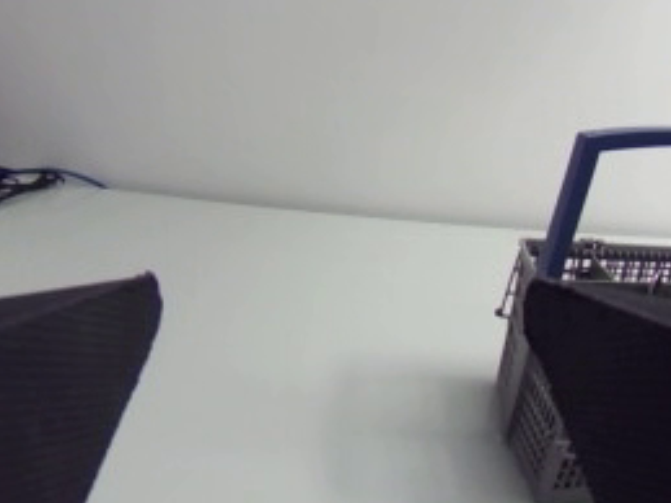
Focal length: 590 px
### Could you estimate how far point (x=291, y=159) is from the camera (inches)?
about 31.4 in

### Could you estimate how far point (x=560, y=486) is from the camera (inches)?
about 11.9 in

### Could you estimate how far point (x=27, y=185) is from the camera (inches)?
about 29.3 in

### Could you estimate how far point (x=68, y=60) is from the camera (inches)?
about 29.7 in

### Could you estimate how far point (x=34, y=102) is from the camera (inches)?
about 30.7 in

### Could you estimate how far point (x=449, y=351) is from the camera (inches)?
about 19.0 in

